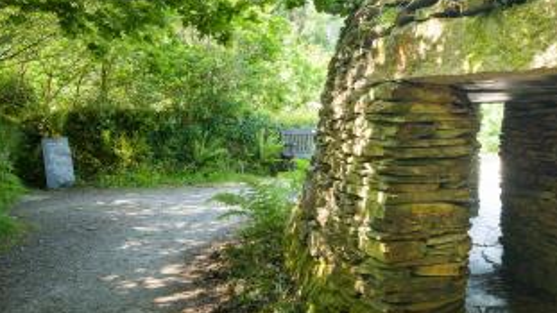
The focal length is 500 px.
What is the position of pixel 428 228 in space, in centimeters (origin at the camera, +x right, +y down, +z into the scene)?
(120, 55, 373)

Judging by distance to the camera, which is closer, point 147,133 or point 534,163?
point 534,163

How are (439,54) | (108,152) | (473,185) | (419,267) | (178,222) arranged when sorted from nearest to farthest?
(439,54), (419,267), (473,185), (178,222), (108,152)

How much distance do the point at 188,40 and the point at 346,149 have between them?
1143 cm

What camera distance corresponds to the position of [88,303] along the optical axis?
6009 millimetres

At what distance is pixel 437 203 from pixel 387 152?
0.61 metres

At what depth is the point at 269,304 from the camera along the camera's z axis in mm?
5389

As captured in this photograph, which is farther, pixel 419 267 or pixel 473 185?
pixel 473 185

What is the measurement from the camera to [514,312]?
5.01 m

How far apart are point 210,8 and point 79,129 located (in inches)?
375

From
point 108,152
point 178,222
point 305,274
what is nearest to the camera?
point 305,274

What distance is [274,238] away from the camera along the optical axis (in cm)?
696

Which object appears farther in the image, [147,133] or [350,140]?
[147,133]

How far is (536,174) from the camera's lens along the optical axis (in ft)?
18.0

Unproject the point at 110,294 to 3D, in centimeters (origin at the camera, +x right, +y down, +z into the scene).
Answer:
(-183, 157, 625)

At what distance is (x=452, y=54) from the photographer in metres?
2.97

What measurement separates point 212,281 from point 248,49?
373 inches

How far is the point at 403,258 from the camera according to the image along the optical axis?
12.0ft

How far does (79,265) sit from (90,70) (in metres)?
7.56

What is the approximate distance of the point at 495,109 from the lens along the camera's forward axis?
843 inches

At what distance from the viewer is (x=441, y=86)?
11.9ft

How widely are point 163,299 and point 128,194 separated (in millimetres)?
6103

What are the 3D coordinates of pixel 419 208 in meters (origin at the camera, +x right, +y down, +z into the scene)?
(1.11, 0.39, 3.68)
